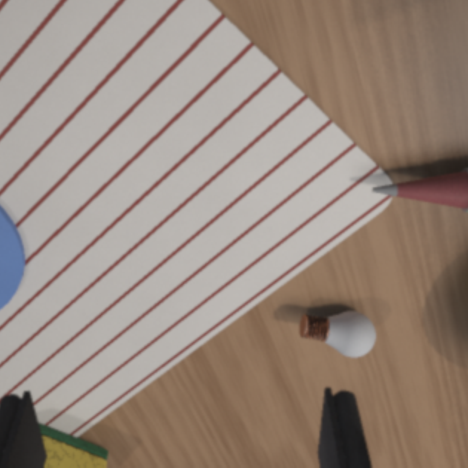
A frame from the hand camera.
> Check the distance from my fingertips to the bulb at 340,332.
Approximately 17.7 centimeters
> what's the side-to-side gap from the fingers to the surface at 363,131
Right by 7.0 centimeters
> Please estimate how far the surface at 363,131 lies ahead of the gripper tips along its pointing axis.
Approximately 14.5 centimeters
> Teleop check: in the wrist view, should I jog up or down to line up with the surface at 272,73, and how far?
Up by 2.4 centimeters
